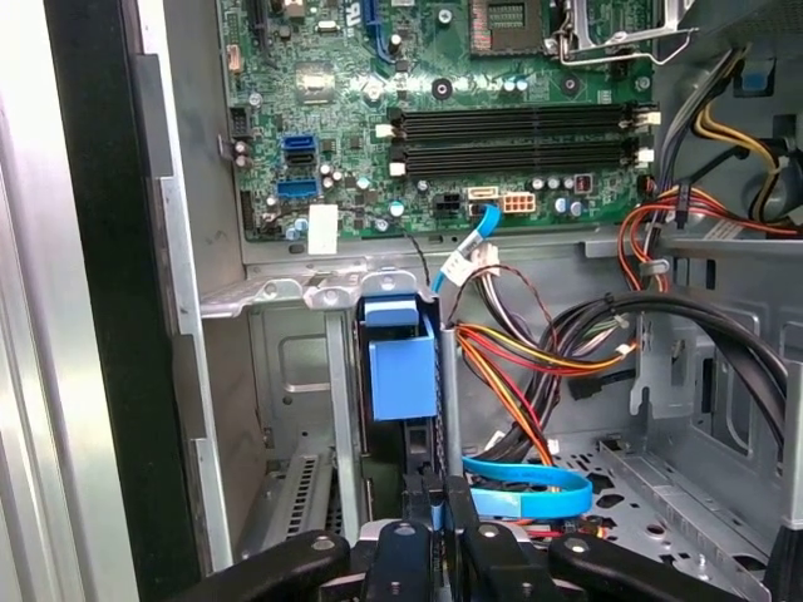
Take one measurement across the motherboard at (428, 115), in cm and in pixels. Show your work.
True size: about 23.6 cm
Edges: (230, 121), (653, 110)
Size in pixels = sqrt((653 - 230)^2 + (121 - 110)^2) = 423 px
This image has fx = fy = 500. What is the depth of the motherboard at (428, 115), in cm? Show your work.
Depth = focal length * true size / size in pixels = 500 * 23.6 / 423 = 27.9 cm
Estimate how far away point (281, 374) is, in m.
0.315
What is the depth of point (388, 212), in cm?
29.0
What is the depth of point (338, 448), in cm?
16.6
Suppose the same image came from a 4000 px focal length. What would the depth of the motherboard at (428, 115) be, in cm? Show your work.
Depth = focal length * true size / size in pixels = 4000 * 23.6 / 423 = 223.2 cm
